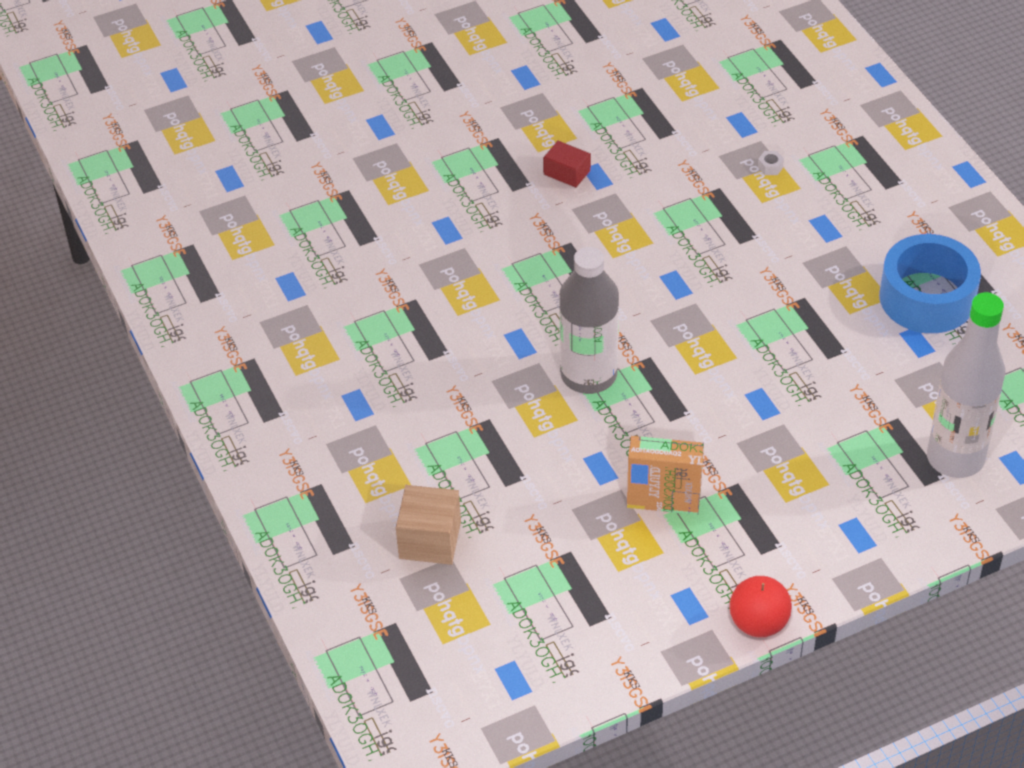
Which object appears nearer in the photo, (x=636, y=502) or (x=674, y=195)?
(x=636, y=502)

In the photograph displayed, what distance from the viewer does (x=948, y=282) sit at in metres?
2.399

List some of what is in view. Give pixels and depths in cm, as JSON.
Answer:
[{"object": "cube", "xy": [428, 524], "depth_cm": 213.6}, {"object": "bottle", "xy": [969, 393], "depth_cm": 212.3}]

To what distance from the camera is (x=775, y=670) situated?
112.92 inches

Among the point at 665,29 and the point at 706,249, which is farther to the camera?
the point at 665,29

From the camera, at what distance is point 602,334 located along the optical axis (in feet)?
7.350

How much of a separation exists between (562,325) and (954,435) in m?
0.413

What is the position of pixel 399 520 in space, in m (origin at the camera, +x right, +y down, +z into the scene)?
(-0.111, 0.134, 2.140)

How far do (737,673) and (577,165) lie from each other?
67.6 cm

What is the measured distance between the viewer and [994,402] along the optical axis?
2.144m

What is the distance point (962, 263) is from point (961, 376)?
10.98 inches

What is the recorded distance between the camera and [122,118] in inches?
102.50

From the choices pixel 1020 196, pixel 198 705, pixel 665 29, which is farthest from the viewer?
pixel 1020 196

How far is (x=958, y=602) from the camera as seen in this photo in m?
2.930

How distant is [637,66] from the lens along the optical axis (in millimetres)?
2640

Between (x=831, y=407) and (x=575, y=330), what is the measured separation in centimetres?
28.7

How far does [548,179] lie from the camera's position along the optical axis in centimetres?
251.8

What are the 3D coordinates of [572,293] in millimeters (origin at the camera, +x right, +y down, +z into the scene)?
(61, -92, 2213)
